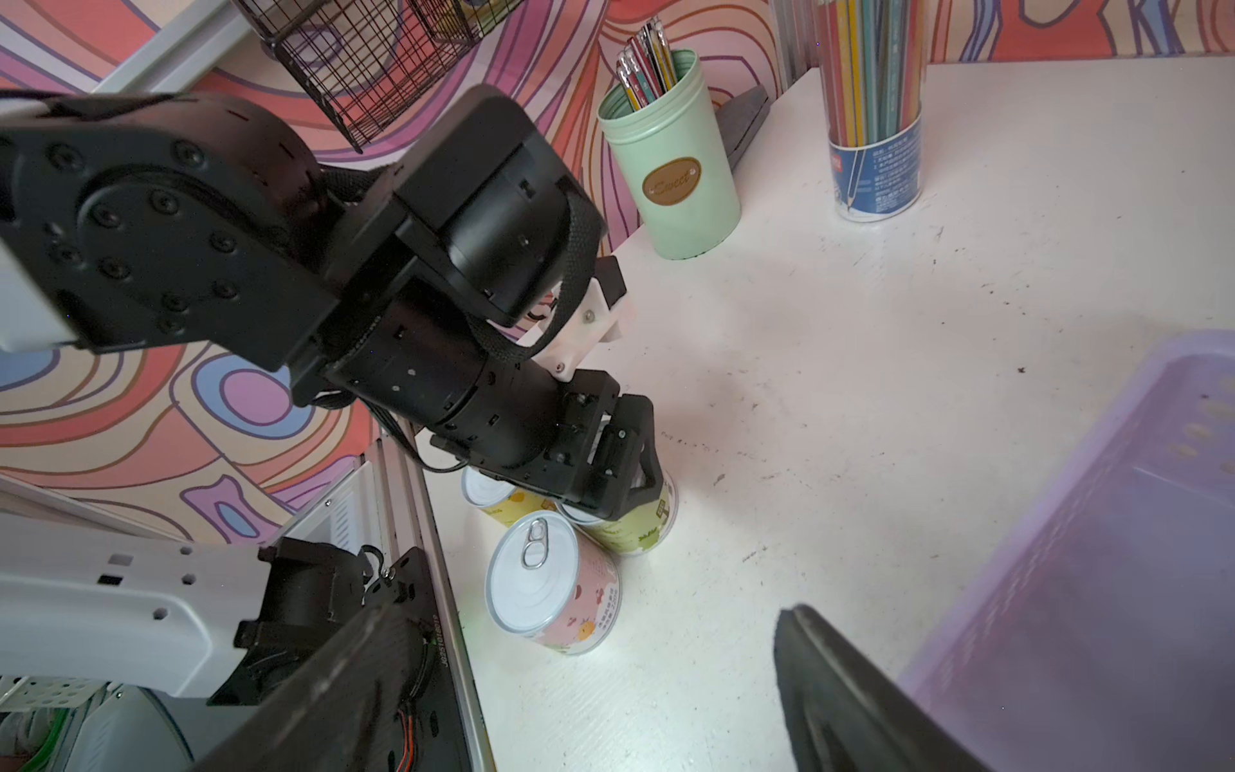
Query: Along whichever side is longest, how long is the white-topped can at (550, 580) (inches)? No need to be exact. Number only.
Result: 4
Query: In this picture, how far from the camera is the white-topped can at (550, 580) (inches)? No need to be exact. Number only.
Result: 11
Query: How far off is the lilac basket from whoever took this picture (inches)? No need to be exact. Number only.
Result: 8
